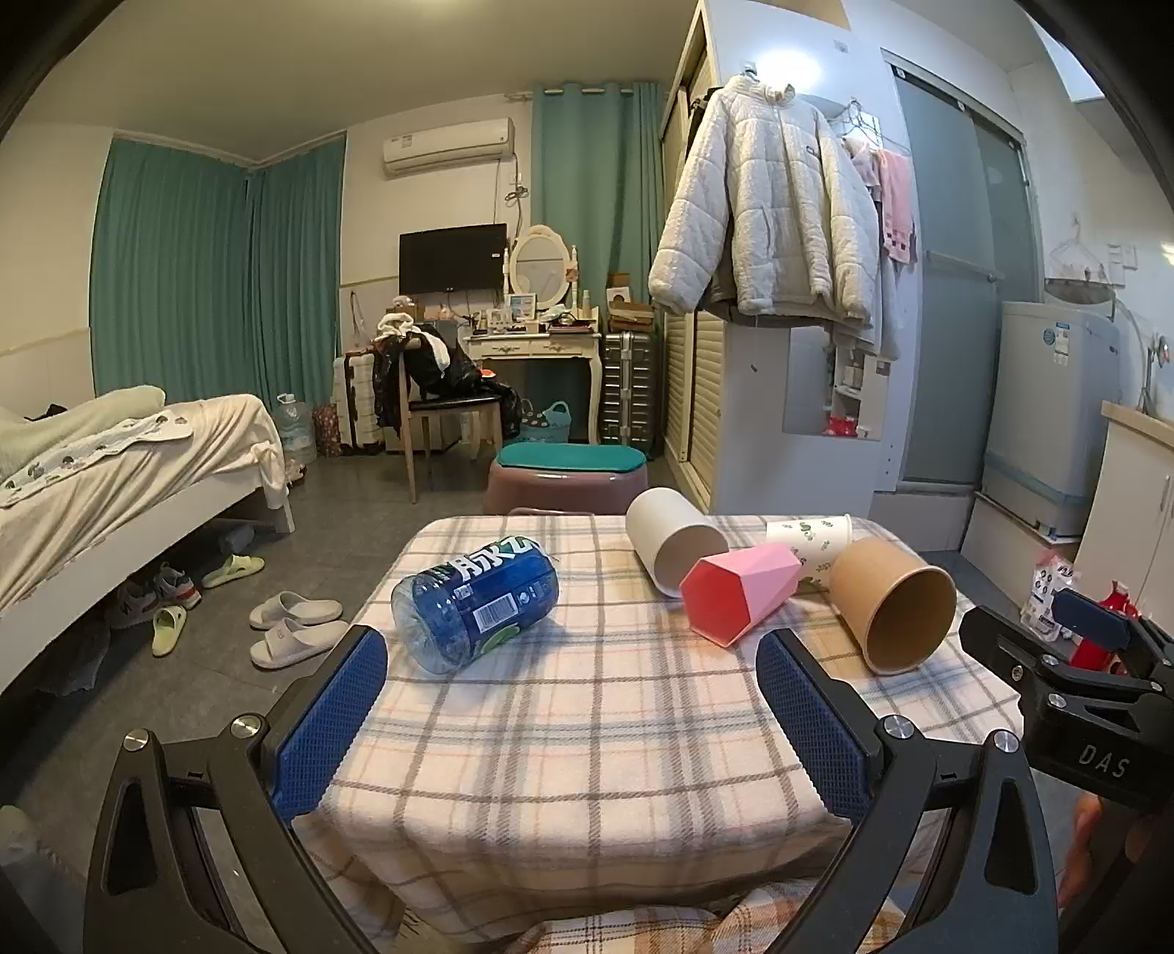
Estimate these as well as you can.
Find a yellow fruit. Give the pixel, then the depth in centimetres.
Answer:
The camera can't see the yellow fruit from here.
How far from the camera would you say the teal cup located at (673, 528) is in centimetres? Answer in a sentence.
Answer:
The camera can't see the teal cup from here.
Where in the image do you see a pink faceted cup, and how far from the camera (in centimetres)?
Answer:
(738, 591), 29.2 centimetres
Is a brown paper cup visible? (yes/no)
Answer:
yes
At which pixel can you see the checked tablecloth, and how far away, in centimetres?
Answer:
(588, 720), 25.2 centimetres
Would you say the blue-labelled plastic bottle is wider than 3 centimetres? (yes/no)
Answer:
yes
